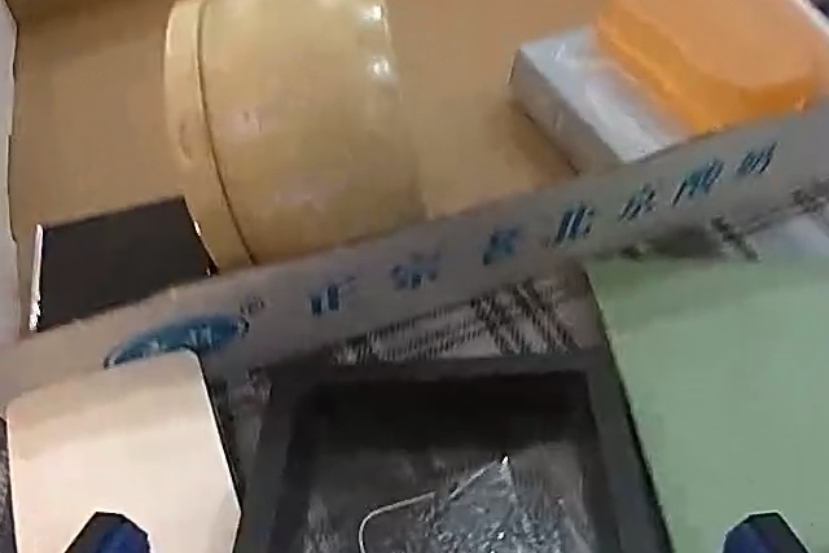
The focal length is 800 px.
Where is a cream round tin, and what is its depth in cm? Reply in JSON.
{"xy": [297, 115], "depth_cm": 14.3}
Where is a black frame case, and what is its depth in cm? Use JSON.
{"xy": [452, 452], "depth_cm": 14.7}
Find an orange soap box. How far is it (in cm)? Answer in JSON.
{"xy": [698, 44], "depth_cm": 19.2}
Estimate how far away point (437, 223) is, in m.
0.158
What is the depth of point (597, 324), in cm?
18.6
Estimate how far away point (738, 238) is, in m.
0.202
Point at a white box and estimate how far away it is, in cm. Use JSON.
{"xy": [115, 465], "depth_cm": 14.1}
